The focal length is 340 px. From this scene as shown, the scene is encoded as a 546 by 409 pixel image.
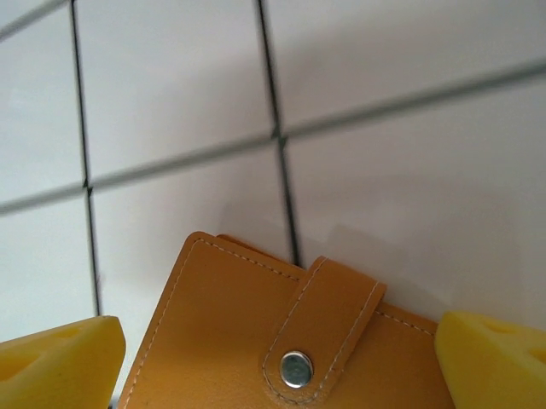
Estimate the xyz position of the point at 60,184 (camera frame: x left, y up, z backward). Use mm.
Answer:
(106, 12, -167)

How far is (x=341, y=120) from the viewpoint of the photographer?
0.372 feet

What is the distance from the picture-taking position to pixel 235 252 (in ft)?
0.365

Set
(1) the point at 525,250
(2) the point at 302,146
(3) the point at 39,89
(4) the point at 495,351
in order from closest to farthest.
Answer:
(4) the point at 495,351 < (1) the point at 525,250 < (2) the point at 302,146 < (3) the point at 39,89

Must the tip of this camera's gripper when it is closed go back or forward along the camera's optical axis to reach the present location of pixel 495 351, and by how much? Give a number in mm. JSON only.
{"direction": "back", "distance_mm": 24}

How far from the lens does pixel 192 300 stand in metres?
0.111

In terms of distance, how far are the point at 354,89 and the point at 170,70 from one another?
7.9 centimetres

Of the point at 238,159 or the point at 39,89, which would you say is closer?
the point at 238,159

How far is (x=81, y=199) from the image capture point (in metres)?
0.161

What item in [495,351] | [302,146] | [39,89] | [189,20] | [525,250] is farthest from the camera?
[39,89]

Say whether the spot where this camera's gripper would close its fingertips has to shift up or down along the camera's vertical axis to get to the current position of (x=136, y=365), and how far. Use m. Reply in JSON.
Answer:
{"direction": "down", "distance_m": 0.018}

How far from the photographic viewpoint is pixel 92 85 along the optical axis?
160mm

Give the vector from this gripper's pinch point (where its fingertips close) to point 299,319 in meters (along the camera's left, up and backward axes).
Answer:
(-0.006, 0.002, -0.005)

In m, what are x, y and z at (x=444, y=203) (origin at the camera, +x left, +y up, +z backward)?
(-0.052, 0.001, -0.101)

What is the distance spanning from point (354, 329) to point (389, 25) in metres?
0.095

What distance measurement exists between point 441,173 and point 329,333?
2.28 inches

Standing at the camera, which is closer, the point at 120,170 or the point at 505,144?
the point at 505,144

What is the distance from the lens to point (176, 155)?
140 mm

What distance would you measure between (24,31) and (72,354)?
0.192 metres

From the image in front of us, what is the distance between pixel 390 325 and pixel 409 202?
3.7 centimetres

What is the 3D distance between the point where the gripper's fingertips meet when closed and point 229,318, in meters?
0.022

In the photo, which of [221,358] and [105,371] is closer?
[105,371]

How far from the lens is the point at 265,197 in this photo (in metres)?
0.123

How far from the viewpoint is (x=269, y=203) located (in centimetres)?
12.3

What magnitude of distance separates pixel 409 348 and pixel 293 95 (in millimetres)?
90

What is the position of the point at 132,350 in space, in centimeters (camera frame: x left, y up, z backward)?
(6.1, -6.2, -14.5)

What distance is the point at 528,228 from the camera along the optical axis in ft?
0.303
